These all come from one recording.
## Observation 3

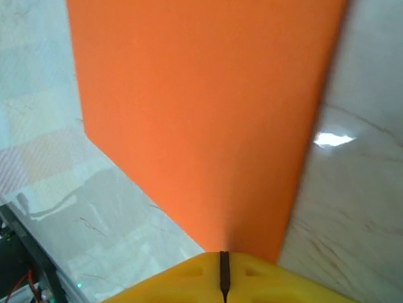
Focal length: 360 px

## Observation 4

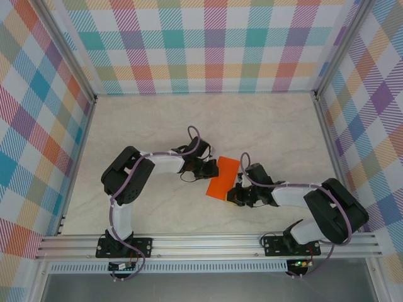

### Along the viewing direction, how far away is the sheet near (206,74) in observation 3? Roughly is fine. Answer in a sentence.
The camera depth at the sheet near (206,74) in observation 3 is 7 cm.

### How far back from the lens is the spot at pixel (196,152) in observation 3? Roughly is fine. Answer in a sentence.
The spot at pixel (196,152) in observation 3 sits 9 cm from the camera.

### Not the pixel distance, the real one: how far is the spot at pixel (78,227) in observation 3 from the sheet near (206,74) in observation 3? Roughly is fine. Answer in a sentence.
The actual distance between the spot at pixel (78,227) in observation 3 and the sheet near (206,74) in observation 3 is close to 17 cm.

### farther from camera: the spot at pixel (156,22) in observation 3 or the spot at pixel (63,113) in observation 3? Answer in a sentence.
Ranking the spot at pixel (156,22) in observation 3 and the spot at pixel (63,113) in observation 3 by depth, the farther comes out as the spot at pixel (63,113) in observation 3.

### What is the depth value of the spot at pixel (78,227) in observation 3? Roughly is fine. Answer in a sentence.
The photo places the spot at pixel (78,227) in observation 3 at a depth of 22 cm.

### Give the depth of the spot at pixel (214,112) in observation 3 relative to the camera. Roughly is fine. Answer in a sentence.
The spot at pixel (214,112) in observation 3 has a depth from the camera of 8 cm.

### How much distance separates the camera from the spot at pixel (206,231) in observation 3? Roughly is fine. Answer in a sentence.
Seen from the camera, the spot at pixel (206,231) in observation 3 lies at a depth of 10 cm.

